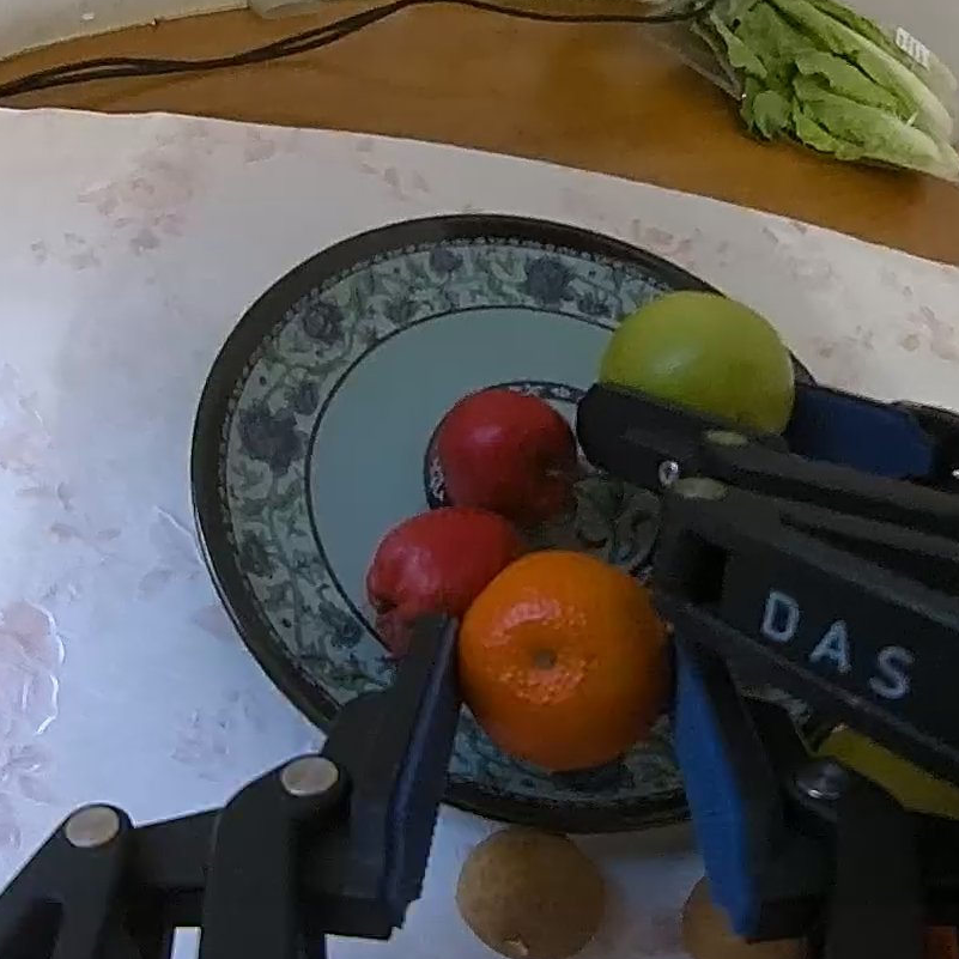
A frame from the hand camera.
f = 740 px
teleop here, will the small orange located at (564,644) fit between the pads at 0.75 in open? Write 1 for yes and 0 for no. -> 0
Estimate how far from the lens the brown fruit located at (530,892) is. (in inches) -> 4
